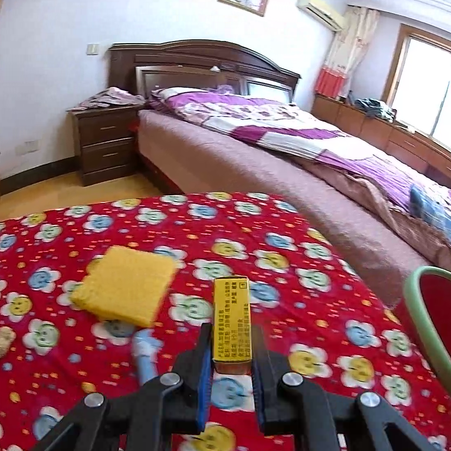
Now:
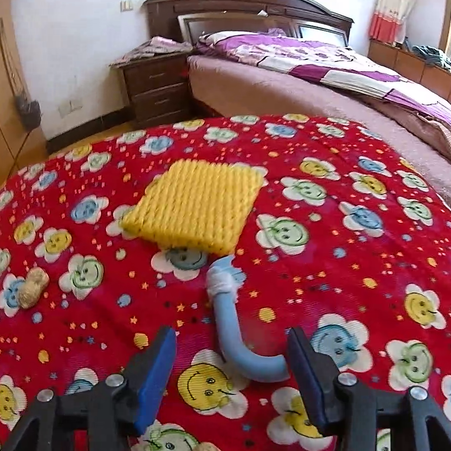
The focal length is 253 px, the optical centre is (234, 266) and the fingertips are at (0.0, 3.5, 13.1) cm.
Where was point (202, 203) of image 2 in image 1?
[131, 287]
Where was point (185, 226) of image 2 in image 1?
[118, 305]
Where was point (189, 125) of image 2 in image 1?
[126, 204]
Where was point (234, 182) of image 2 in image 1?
[155, 270]
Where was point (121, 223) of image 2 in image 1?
[70, 296]
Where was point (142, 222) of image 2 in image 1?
[86, 299]
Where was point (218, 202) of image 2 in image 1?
[142, 287]
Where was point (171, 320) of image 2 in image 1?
[108, 374]
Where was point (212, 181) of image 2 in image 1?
[139, 268]
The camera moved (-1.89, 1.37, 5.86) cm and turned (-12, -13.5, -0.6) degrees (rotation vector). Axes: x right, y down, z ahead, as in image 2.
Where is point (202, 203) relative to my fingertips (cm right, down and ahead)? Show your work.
In image 1: (131, 287)
Lens distortion: too large to triangulate
Depth by eye ≈ 16.1 cm
Right of the camera = (x - centre x) · depth / focal length = (202 - 234) · 16.1 / 253 = -2.0 cm
Down from the camera = (y - centre y) · depth / focal length = (203 - 266) · 16.1 / 253 = -4.0 cm
From the fingertips = (right, down, depth) - fingertips = (-2.0, -4.0, 16.1) - (0.0, 3.5, 13.1) = (-2.0, -7.5, 3.0) cm
If I closed now, would that point be between the fingertips? no
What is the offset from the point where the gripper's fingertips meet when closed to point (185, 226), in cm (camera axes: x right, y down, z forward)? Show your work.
In image 1: (118, 305)
Lens distortion: too large to triangulate
Depth by eye ≈ 15.1 cm
Right of the camera = (x - centre x) · depth / focal length = (185 - 234) · 15.1 / 253 = -2.9 cm
Down from the camera = (y - centre y) · depth / focal length = (226 - 266) · 15.1 / 253 = -2.4 cm
From the fingertips = (right, down, depth) - fingertips = (-2.9, -2.4, 15.1) - (0.0, 3.5, 13.1) = (-2.9, -5.9, 2.0) cm
If I closed now, would that point be between the fingertips? no
